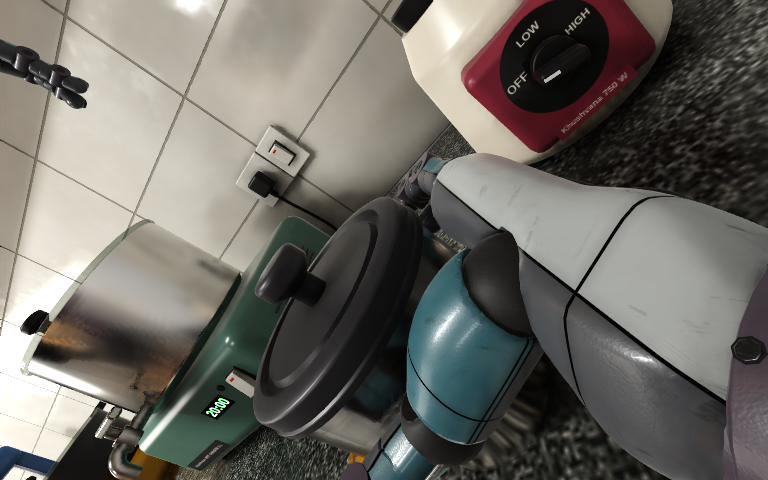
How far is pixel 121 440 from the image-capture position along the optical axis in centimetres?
44.0

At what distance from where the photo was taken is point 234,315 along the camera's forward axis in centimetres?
42.0

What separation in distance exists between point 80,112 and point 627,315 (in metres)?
0.85

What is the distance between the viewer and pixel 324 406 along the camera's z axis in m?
0.14

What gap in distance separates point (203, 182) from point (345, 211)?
282 mm

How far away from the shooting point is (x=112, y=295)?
1.470 feet

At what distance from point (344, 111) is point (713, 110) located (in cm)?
49.8

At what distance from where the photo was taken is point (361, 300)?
0.460ft

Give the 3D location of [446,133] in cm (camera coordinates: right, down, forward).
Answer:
(10.5, -17.8, 60.5)

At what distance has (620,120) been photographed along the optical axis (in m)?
0.27

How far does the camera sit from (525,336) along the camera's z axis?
0.10 m

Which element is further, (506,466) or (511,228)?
(506,466)

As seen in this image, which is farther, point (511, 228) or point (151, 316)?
point (151, 316)

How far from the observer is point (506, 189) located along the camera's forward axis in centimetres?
10.6

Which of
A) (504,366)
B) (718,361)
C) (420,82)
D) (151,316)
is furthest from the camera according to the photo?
(151,316)

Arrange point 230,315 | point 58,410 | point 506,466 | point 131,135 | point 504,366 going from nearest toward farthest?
point 504,366
point 506,466
point 230,315
point 131,135
point 58,410

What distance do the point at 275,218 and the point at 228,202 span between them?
0.317 feet

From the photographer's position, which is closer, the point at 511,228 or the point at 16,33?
the point at 511,228

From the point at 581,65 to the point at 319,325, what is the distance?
0.781ft

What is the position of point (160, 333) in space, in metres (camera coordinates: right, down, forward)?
(-0.288, 0.120, 0.464)

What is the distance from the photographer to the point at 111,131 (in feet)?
2.15

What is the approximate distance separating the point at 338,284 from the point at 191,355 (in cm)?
40.5

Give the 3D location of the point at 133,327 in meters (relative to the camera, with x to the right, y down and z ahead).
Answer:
(-0.314, 0.110, 0.453)
